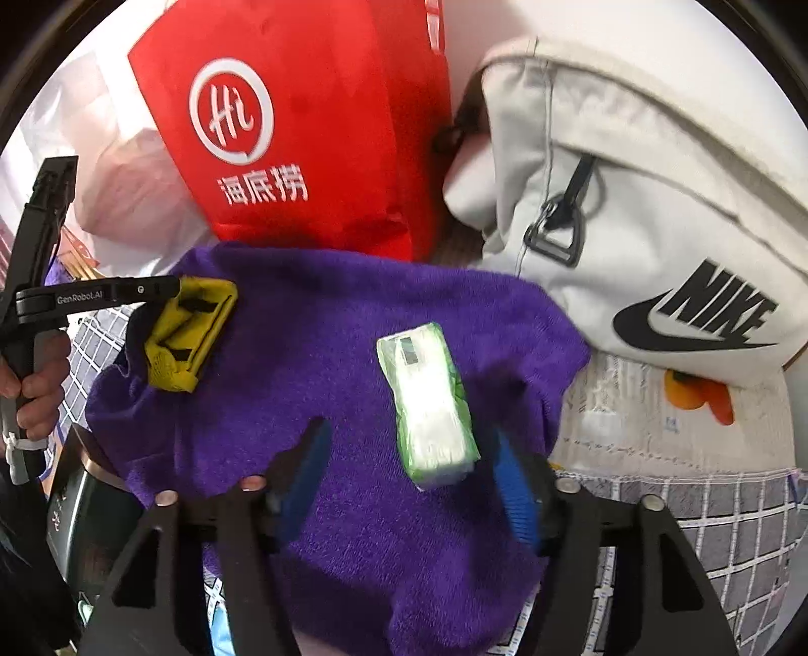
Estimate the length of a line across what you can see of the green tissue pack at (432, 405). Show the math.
True span ≈ 2.3 cm
Endpoints: (397, 414), (465, 397)
Span in the image = √((465 - 397)² + (414 - 397)²) = 70 px
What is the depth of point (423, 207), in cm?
20.0
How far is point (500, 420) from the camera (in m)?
0.147
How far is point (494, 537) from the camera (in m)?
0.120
